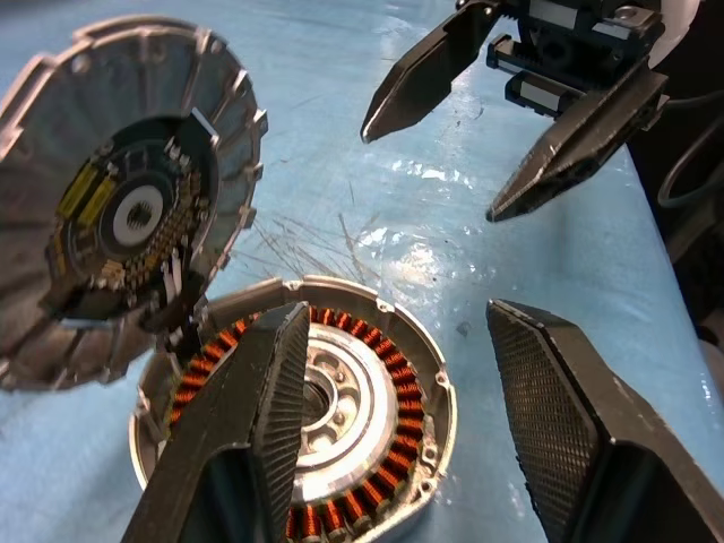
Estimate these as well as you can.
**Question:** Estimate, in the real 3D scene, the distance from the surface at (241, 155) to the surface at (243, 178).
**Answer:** 0.009 metres

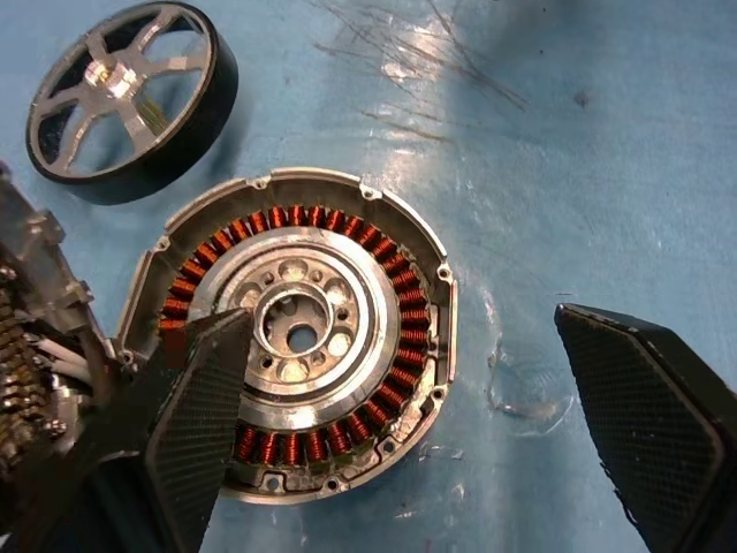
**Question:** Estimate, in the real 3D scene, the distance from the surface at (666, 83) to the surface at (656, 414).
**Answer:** 0.194 metres

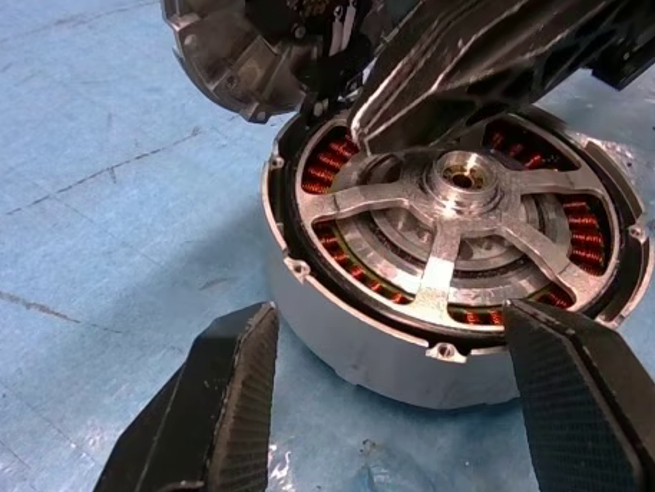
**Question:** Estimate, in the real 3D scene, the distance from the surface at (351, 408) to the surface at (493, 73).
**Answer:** 0.080 metres

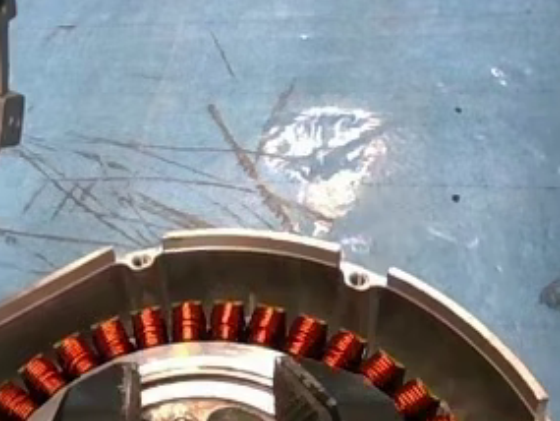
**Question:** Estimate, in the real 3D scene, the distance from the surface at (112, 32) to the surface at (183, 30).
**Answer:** 0.022 metres

